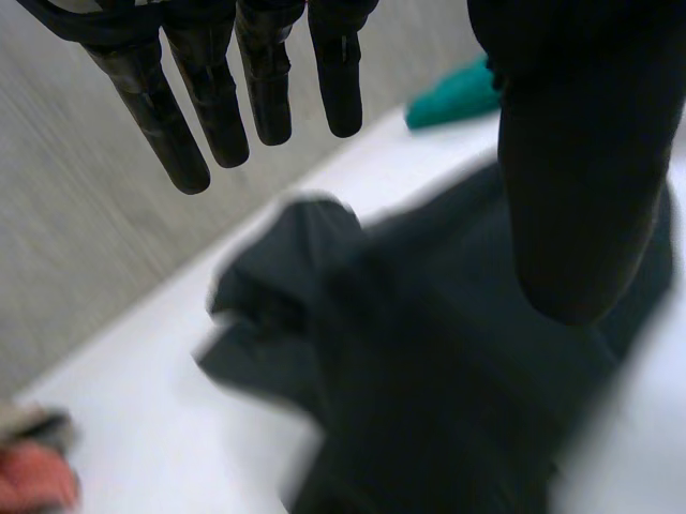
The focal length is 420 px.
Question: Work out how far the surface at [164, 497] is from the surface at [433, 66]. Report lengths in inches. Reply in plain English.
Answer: Taking depth into account, the surface at [164, 497] and the surface at [433, 66] are 42.3 inches apart.

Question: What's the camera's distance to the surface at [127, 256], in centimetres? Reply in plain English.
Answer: The surface at [127, 256] sits 67.3 centimetres from the camera.

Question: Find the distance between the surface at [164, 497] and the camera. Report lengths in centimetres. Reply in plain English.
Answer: The surface at [164, 497] is at a depth of 28.0 centimetres.

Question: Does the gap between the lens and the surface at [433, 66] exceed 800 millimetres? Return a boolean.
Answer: true

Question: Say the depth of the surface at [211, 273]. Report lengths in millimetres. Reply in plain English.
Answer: From where the picture was taken, the surface at [211, 273] is about 630 millimetres away.

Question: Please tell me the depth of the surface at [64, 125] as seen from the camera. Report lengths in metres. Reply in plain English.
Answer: The surface at [64, 125] has a depth from the camera of 0.609 metres.

